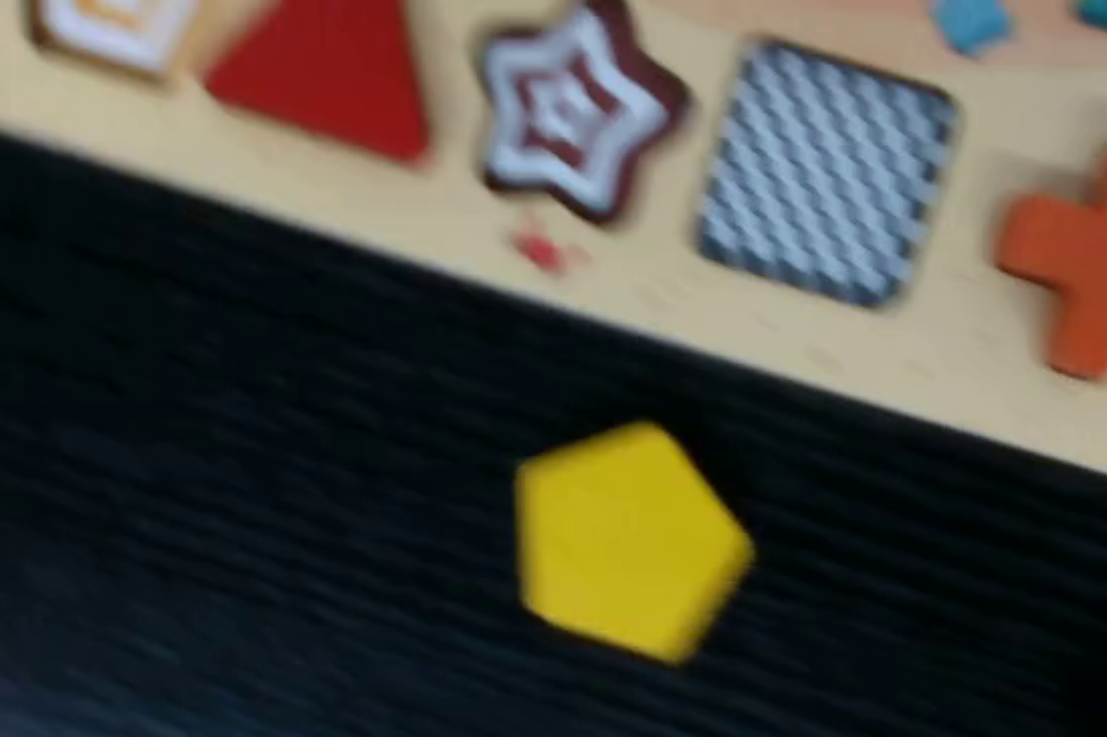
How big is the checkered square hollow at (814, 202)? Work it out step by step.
Actual span: about 3.4 cm
Endpoints: (789, 285), (856, 67)
Span in pixels = sqrt((856 - 789)^2 + (285 - 67)^2) = 228 px
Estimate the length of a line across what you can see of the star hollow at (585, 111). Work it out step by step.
Actual span: about 3.0 cm
Endpoints: (492, 113), (686, 109)
Span in pixels = sqrt((686 - 492)^2 + (113 - 109)^2) = 194 px
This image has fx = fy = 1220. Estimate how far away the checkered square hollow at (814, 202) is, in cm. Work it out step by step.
Distance = focal length * actual span / span in pixels = 1220 * 3.4 / 228 = 18.2 cm
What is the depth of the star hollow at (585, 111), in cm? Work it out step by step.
Distance = focal length * actual span / span in pixels = 1220 * 3.0 / 194 = 18.9 cm
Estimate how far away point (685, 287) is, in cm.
19.1
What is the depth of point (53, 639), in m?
0.210
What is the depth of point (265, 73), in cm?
18.7
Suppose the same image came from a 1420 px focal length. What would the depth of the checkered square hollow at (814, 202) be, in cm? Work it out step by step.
Distance = focal length * actual span / span in pixels = 1420 * 3.4 / 228 = 21.2 cm
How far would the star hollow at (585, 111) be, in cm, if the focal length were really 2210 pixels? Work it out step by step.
Distance = focal length * actual span / span in pixels = 2210 * 3.0 / 194 = 34.2 cm
